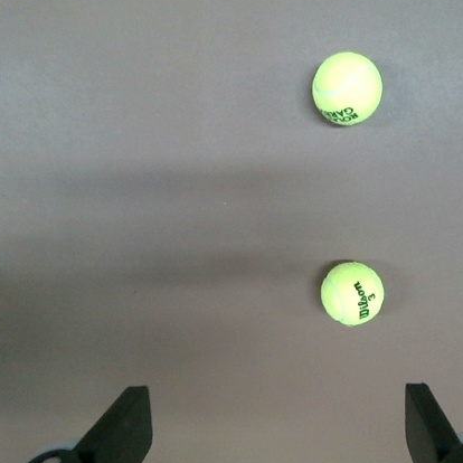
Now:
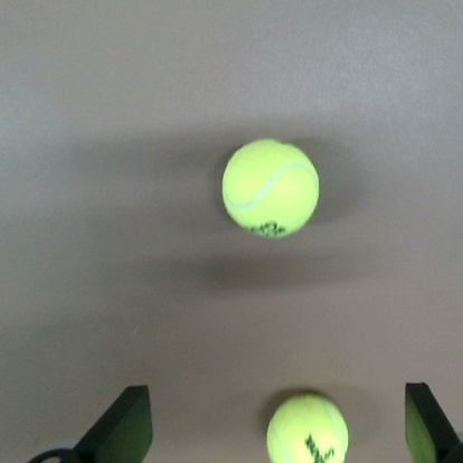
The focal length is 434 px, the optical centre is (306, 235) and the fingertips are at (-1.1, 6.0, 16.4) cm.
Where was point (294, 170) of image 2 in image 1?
[369, 72]
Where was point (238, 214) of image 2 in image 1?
[324, 99]
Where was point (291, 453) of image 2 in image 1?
[343, 294]
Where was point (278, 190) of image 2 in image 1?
[356, 86]
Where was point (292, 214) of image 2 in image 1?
[364, 103]
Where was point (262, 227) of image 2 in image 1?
[341, 111]
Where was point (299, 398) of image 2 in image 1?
[348, 262]
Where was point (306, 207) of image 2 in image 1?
[374, 99]
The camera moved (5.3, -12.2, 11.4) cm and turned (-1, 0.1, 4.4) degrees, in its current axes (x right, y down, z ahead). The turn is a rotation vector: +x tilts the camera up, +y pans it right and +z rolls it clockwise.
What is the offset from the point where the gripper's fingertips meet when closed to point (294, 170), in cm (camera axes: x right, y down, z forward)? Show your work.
Match in image 1: (369, 72)
Lens distortion: small
Corrected for the turn = (369, 72) rotated by (1, -0.1, -4.4) degrees = (356, 59)
Parallax in y = 59 - 170 = -111 px
Pixels from centre = 59 - 235 = -176 px
Depth = (focal length * move down - pixels from centre * move ahead) / parallax = (434 * (-12.2) - (-176) * 11.4) / (-111) = (-5294.8 - (-2006.4)) / (-111) = -3288.4 / (-111) = 29.6 cm
Right of the camera = (x - centre x) * depth / focal length = (294 - 306) * 29.6 / 434 = -0.8 cm
Down from the camera = (y - centre y) * depth / focal length = (170 - 235) * 29.6 / 434 = -4.4 cm
Offset = (right, down, depth) - fingertips = (-0.8, -4.4, 29.6) - (-1.1, 6.0, 16.4) = (0.3, -10.4, 13.2) cm
Between the fingers? no
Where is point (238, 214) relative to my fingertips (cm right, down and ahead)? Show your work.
Match in image 1: (324, 99)
Lens distortion: small
Corrected for the turn = (324, 99) rotated by (1, -0.1, -4.4) degrees = (313, 90)
Parallax in y = 90 - 214 = -124 px
Pixels from centre = 90 - 235 = -145 px
Depth = (focal length * move down - pixels from centre * move ahead) / parallax = (434 * (-12.2) - (-145) * 11.4) / (-124) = (-5294.8 - (-1653)) / (-124) = -3641.8 / (-124) = 29.4 cm
Right of the camera = (x - centre x) * depth / focal length = (238 - 306) * 29.4 / 434 = -4.6 cm
Down from the camera = (y - centre y) * depth / focal length = (214 - 235) * 29.4 / 434 = -1.4 cm
Offset = (right, down, depth) - fingertips = (-4.6, -1.4, 29.4) - (-1.1, 6.0, 16.4) = (-3.5, -7.4, 13.0) cm
Between the fingers? no
